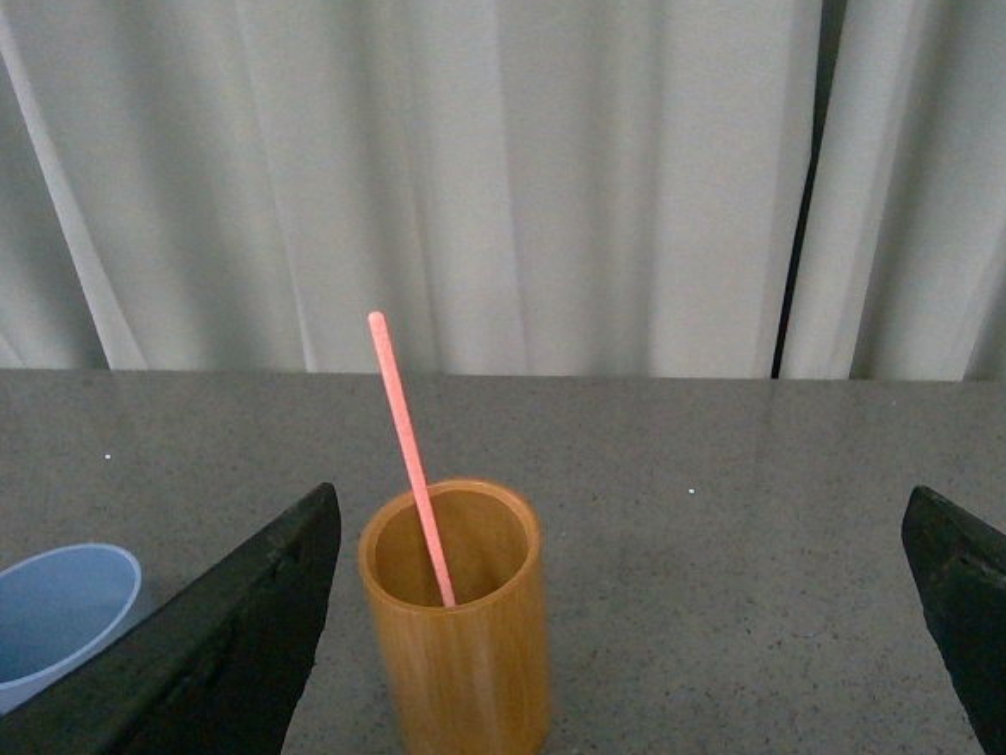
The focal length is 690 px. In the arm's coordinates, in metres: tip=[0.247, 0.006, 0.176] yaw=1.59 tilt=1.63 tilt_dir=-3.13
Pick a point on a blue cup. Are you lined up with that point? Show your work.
Blue cup: pixel (71, 599)
Going straight down, the gripper lands: below the image
Gap right in the image ≈ -0.251 m
Gap up in the image ≈ 0.167 m
Image right, in the arm's axes = (cos(yaw), sin(yaw)) = (cos(1.59), sin(1.59)) = (-0.019, 1.000)
Image up, in the arm's axes = (-sin(yaw), cos(yaw)) = (-1.000, -0.019)
Move = gap right · image right + gap up · image up = -0.251 · (-0.019, 1.000) + 0.167 · (-1.000, -0.019) = (-0.162, -0.254) m
New position = tip + move = (0.247, 0.006) + (-0.162, -0.254) = (0.085, -0.248) m
Distance to move = √((-0.162)² + (-0.254)²) = 0.301 m
Lined up (within 0.02 m)? 0.301 ≥ 0.02, so no
